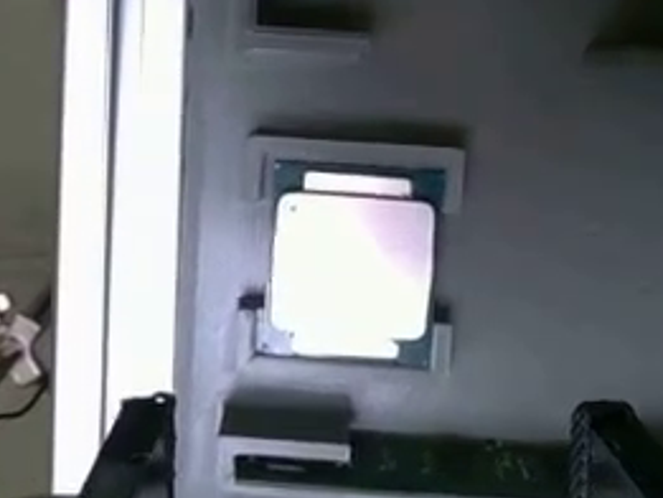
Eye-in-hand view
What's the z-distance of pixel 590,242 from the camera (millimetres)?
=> 279 millimetres
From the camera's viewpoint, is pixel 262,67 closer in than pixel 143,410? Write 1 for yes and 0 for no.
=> 0
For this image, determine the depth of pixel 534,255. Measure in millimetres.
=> 279 millimetres
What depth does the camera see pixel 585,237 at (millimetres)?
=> 279 millimetres
